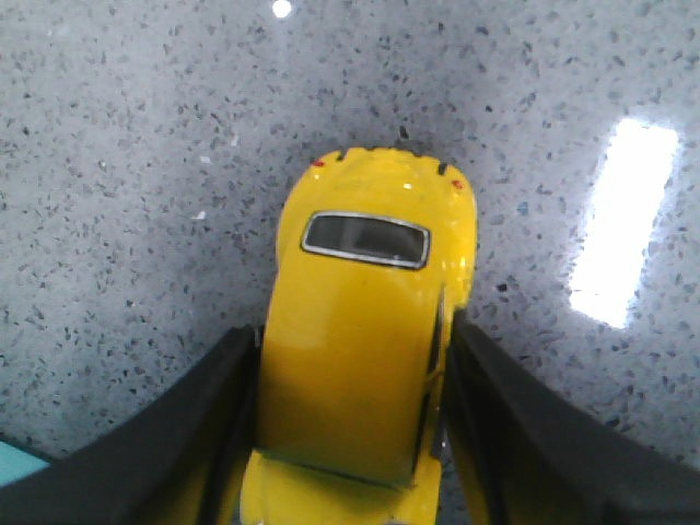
sensor-to-spot at (475, 199) distance: 0.136 m
the spot at (672, 345) z-depth: 0.127 m
direct distance the spot at (429, 321)–the spot at (672, 345): 0.064 m
the spot at (642, 213) distance from lens: 0.127 m
camera-to-spot at (639, 420) distance: 0.130 m
the spot at (429, 321) depth value: 0.107 m
camera-to-spot at (168, 34) distance: 0.154 m
